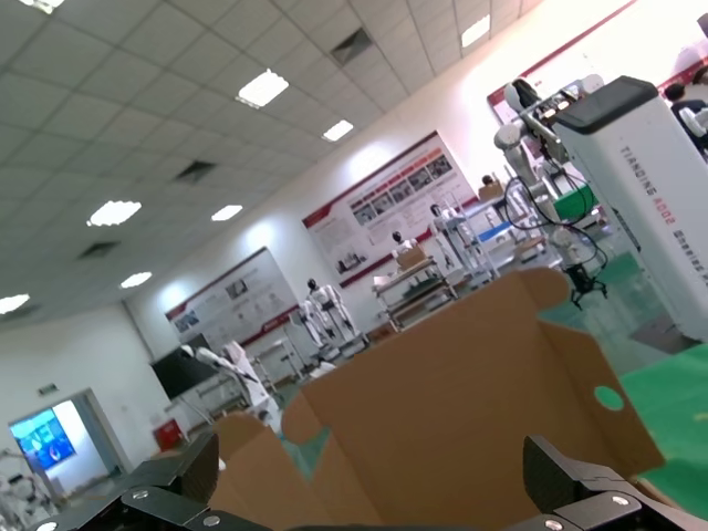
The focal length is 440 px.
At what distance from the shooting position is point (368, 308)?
5.348 metres

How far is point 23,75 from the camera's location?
237.5 cm

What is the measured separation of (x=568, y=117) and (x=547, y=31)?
4274 mm

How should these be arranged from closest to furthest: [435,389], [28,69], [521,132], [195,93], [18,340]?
[435,389], [521,132], [28,69], [195,93], [18,340]

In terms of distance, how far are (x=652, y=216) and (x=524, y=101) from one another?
25.88 inches

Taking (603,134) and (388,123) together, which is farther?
(388,123)

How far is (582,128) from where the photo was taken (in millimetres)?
1131

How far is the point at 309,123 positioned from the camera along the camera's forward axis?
14.469 feet

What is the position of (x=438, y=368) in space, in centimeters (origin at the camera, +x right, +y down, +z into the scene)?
(6.9, 8.5, 36.3)

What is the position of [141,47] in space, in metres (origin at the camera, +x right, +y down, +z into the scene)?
(-1.298, -1.331, 2.587)

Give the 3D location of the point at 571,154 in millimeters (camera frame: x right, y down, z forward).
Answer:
(644, -340, 1290)

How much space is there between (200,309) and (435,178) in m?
3.435

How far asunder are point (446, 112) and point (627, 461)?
16.585 ft

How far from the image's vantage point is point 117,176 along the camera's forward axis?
361.0 centimetres

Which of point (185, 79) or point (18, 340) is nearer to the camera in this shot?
point (185, 79)

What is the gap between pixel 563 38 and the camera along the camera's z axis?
14.889 ft

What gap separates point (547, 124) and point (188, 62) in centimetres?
247.9

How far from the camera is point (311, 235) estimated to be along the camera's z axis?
5478 millimetres

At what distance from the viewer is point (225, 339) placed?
564.5cm

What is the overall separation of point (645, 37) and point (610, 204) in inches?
159.51

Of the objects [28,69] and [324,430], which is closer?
[324,430]

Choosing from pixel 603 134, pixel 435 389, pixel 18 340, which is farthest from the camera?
pixel 18 340

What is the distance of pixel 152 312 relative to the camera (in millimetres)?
6072
